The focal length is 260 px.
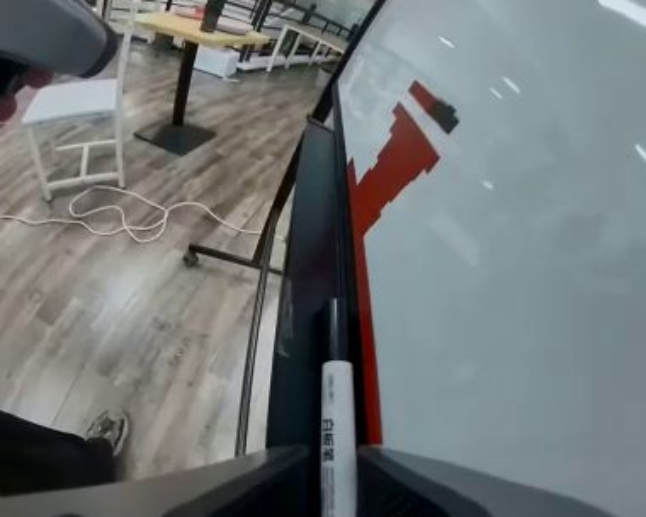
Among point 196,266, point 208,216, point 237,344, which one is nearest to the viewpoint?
point 237,344

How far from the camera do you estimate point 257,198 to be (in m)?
1.546

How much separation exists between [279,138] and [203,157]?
2.515 ft

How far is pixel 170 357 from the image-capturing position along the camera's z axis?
2.626 feet

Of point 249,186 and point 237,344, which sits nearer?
point 237,344

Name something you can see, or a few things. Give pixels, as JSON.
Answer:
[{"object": "round yellow table", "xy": [194, 29]}, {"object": "white cable", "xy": [97, 208]}]

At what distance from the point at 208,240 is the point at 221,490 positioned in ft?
4.140

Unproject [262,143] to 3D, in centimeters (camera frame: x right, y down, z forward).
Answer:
(-45.8, -89.3, 196.2)

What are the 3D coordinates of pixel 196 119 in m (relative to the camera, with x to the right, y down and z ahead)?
(-0.931, -1.070, 1.801)

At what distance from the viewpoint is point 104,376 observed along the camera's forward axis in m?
0.656

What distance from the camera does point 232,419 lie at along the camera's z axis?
759mm

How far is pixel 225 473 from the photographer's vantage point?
6.4 cm

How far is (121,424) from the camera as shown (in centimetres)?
59.1

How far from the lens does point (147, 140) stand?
1450mm

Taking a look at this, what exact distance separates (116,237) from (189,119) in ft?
3.992

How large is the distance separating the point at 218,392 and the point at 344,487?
0.893 m

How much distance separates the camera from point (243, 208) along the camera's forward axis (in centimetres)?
144.0
